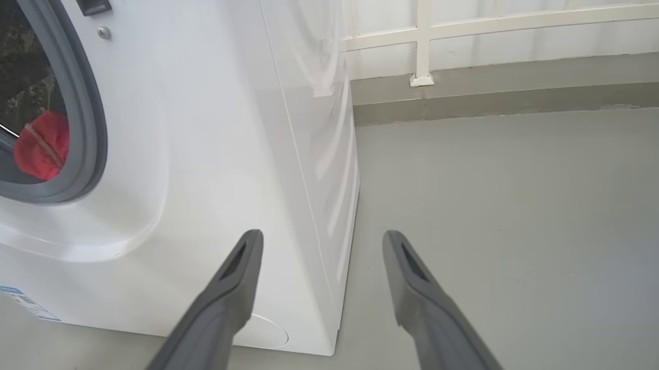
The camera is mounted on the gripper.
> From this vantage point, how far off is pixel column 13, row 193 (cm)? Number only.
30
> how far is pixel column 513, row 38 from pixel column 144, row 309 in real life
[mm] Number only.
1102
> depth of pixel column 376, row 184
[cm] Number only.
69
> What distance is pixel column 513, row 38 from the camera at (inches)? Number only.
35
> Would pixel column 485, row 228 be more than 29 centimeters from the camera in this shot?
Yes.
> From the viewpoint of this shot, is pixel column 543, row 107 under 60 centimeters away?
No.
